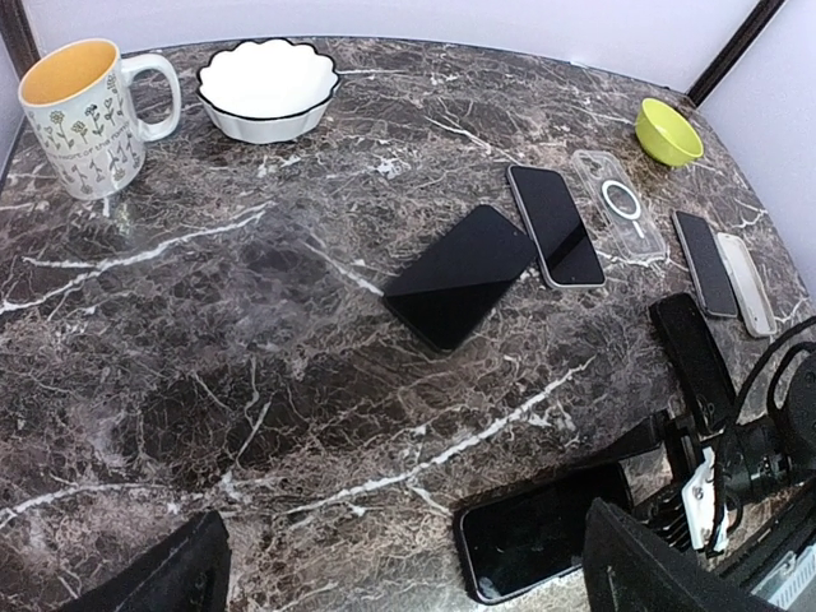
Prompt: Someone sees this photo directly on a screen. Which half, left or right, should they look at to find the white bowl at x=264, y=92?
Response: left

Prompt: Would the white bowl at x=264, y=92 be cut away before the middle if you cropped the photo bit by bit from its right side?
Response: no

